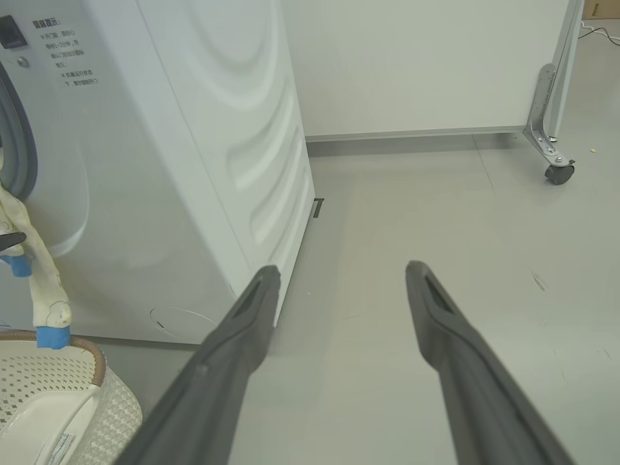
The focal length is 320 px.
So how far away from us is the white partition panel near (x=422, y=65) in this picture? A rough figure will do. Write numbers in words.
=> seven hundred eighty-eight millimetres
Depth of pixel (x=576, y=115) minus depth of pixel (x=563, y=365)? A rough figure will do. Write numbers in words.
=> five hundred thirty-six millimetres
Could you figure out which of pixel (x=511, y=217) and pixel (x=360, y=365) is farther away?
=> pixel (x=511, y=217)
